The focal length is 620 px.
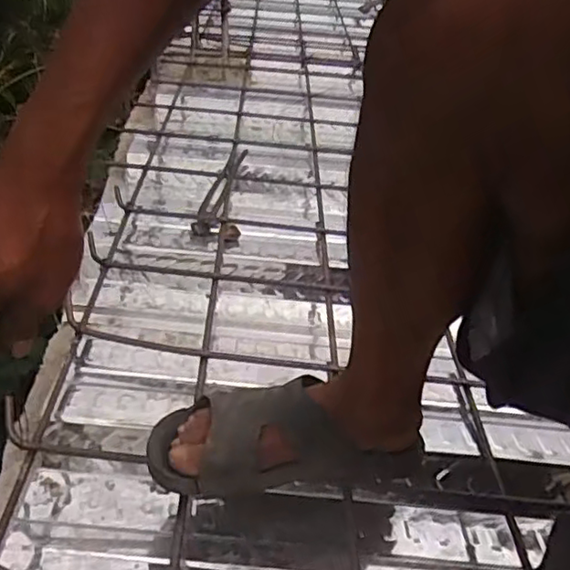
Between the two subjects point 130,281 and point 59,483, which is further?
point 130,281

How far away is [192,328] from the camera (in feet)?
2.795

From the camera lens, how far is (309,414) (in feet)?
1.859

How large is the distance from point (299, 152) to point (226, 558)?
0.865 m

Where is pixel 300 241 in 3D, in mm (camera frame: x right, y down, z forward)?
(24, -69, 981)

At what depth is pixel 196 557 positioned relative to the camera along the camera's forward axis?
1.906 ft

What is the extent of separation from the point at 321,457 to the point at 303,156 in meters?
0.814

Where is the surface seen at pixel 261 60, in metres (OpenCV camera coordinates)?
(-0.066, -0.632, 1.735)

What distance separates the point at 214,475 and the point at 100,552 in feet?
0.442

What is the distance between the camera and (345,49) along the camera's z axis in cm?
189.6

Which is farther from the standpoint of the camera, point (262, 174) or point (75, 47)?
point (262, 174)

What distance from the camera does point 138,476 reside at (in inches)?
25.35

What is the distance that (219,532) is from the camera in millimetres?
606

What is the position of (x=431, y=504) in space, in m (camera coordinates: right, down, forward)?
(0.148, 0.223, 0.661)

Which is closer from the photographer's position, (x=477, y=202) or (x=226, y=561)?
(x=477, y=202)

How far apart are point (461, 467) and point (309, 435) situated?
0.649 feet

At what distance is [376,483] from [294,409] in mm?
112

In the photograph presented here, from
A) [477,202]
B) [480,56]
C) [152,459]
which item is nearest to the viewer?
[480,56]

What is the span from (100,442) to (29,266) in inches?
13.35

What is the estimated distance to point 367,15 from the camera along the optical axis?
2353 millimetres

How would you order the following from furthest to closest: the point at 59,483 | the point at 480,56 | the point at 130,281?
the point at 130,281 > the point at 59,483 > the point at 480,56

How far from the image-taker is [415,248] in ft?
1.281

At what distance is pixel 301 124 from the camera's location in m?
1.420
